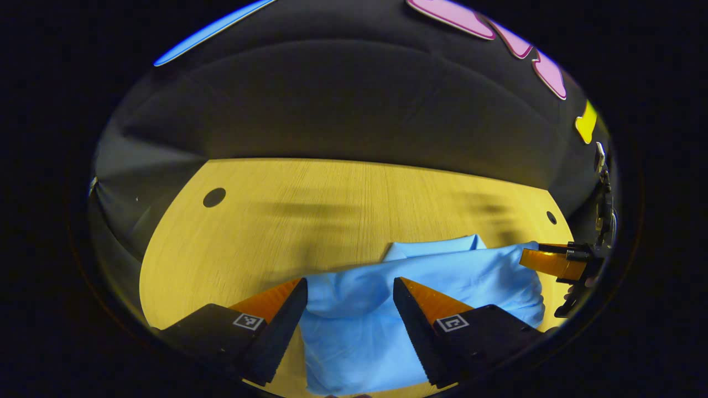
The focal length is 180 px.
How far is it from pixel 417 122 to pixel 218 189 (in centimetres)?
38.7

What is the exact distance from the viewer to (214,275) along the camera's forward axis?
17.1 cm

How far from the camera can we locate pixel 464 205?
292 mm

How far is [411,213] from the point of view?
0.27 metres

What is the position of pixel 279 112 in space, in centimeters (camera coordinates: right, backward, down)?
(-11.5, -22.2, -15.7)

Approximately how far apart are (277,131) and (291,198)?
5.34 inches

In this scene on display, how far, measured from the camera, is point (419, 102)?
193 mm

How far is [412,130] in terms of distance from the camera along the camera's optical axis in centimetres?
24.8

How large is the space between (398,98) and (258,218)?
28.4cm

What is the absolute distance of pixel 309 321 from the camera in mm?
147

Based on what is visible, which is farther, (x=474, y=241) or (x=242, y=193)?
(x=242, y=193)

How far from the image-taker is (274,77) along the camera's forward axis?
0.15 meters

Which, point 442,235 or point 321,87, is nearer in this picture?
point 321,87

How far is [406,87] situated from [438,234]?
0.24 metres

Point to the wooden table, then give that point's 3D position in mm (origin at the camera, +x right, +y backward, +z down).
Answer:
(310, 210), at (-67, -266, 14)

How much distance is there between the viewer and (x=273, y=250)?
215mm

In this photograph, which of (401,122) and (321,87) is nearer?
(321,87)

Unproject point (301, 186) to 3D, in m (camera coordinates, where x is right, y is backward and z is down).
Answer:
(-0.092, -0.299, -0.033)
